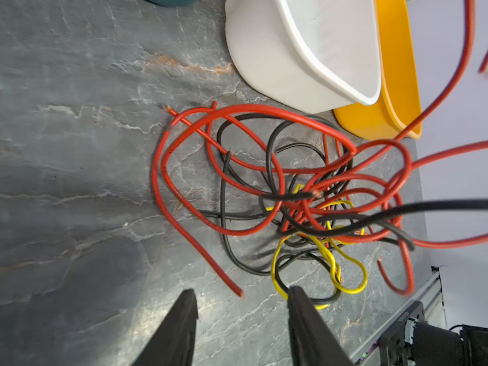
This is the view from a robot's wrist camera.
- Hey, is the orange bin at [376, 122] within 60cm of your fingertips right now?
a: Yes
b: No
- a
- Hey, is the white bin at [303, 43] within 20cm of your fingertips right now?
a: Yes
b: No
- a
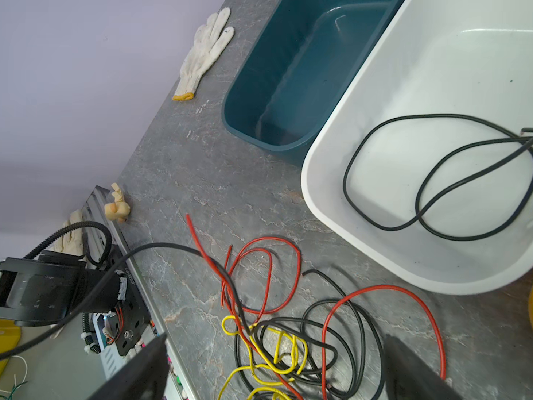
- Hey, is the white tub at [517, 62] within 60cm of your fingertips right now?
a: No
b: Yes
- b
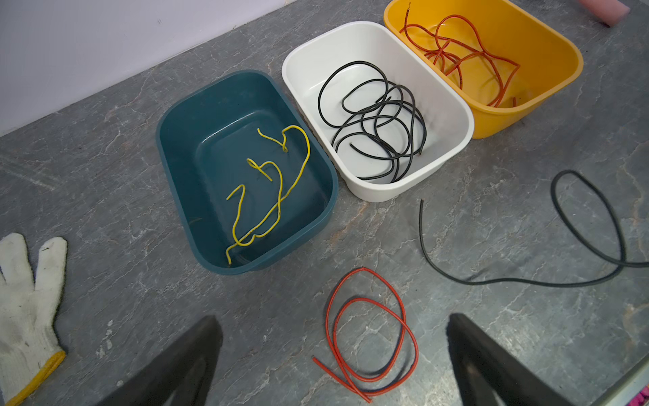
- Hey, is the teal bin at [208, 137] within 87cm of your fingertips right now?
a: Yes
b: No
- a
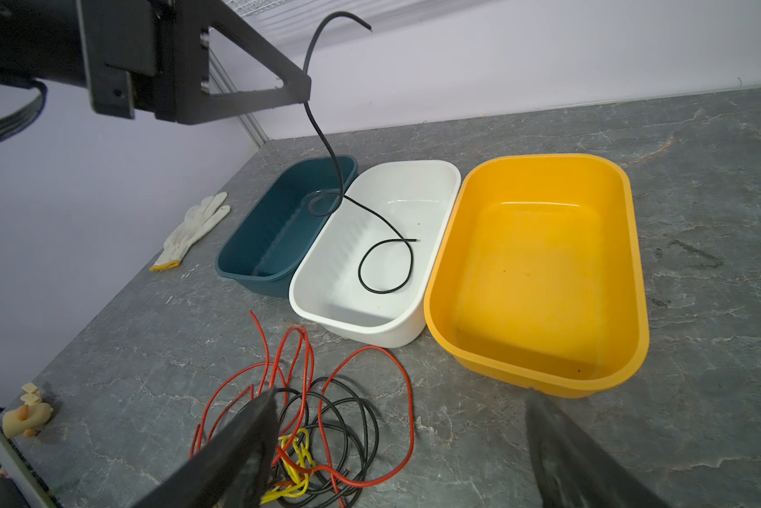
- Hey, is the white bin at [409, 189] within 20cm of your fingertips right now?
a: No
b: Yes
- a
